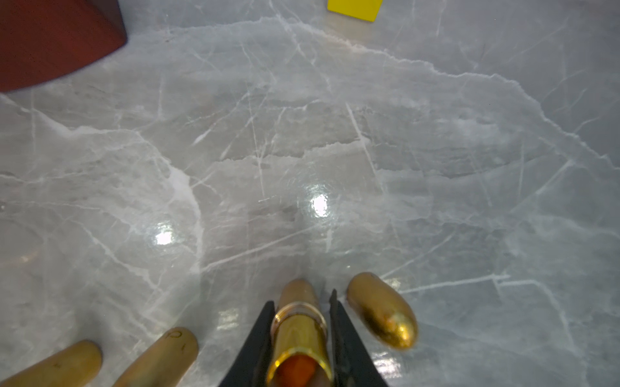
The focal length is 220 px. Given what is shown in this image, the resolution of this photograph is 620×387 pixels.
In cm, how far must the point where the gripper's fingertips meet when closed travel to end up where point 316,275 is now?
1.9

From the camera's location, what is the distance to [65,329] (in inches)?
4.14

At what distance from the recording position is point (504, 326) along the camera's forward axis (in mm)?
110

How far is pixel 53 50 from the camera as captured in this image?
4.49 inches

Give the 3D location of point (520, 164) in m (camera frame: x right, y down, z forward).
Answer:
(0.122, -0.013, 0.121)

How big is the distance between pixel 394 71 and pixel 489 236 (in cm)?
10.0

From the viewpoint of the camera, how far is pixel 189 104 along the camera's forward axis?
122 mm

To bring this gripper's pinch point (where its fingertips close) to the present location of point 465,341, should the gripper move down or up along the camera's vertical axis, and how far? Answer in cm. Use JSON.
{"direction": "down", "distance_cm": 2.0}

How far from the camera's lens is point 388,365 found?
0.106 m

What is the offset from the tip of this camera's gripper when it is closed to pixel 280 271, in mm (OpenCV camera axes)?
(-12, -11, 16)

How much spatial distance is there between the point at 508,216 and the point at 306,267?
112mm

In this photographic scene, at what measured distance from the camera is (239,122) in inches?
4.78

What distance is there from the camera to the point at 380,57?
0.423 ft

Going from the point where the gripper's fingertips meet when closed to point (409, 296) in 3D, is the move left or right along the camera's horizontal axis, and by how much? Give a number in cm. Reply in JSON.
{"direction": "right", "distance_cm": 5.4}

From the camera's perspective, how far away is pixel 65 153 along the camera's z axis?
11.7 cm

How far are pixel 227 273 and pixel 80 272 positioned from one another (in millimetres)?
73

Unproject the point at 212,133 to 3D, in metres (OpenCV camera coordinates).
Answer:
(-0.050, -0.029, 0.120)

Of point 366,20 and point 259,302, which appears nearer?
point 259,302

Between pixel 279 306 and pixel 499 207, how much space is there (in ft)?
0.409

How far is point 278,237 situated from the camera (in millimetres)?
113

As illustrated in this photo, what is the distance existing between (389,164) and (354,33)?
0.078 metres

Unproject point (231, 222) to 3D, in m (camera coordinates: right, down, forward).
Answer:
(-0.038, 0.016, 0.114)

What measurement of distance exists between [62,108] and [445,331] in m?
0.232
